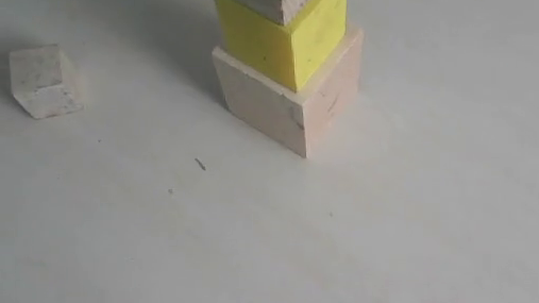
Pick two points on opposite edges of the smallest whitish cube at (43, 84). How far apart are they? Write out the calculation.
Actual size ≈ 5.4 cm
Endpoints: (37, 48), (50, 116)
Size in pixels = sqrt((50 - 37)^2 + (116 - 48)^2) = 69 px
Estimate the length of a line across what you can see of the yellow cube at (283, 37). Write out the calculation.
Actual size ≈ 8.3 cm
Endpoints: (224, 41), (344, 34)
Size in pixels = sqrt((344 - 224)^2 + (41 - 34)^2) = 120 px
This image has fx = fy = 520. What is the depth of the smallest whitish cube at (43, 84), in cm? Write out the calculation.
Depth = focal length * actual size / size in pixels = 520 * 5.4 / 69 = 40.7 cm
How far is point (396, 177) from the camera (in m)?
0.428
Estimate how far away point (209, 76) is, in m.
0.459
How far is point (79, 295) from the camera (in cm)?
39.1
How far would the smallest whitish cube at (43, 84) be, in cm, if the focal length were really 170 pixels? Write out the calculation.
Depth = focal length * actual size / size in pixels = 170 * 5.4 / 69 = 13.3 cm
